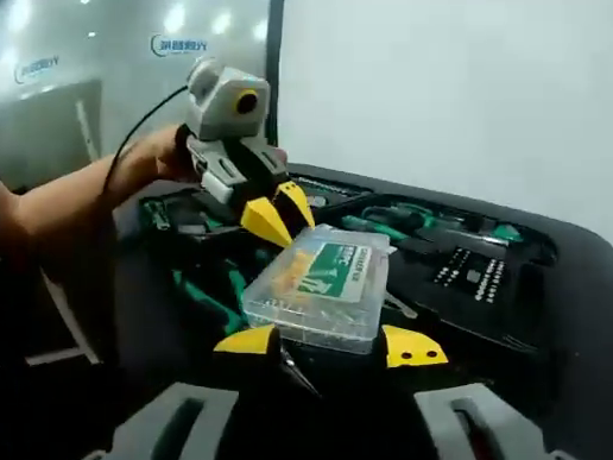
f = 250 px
1. How far from point column 503, row 209 is point column 427, row 68 (cm)? No need to be exact.
Straight line: 41 cm.
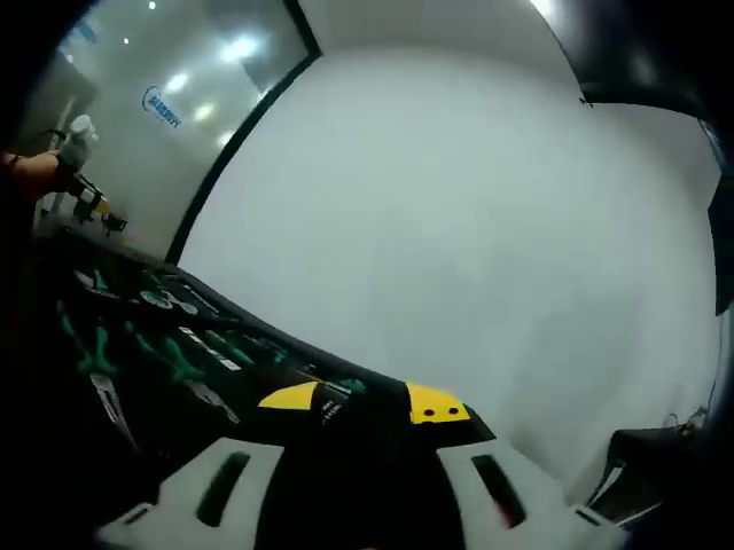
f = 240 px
2. How far from point column 547, row 359 is point column 335, row 343 (cm)? No need to be exact.
Straight line: 61 cm.
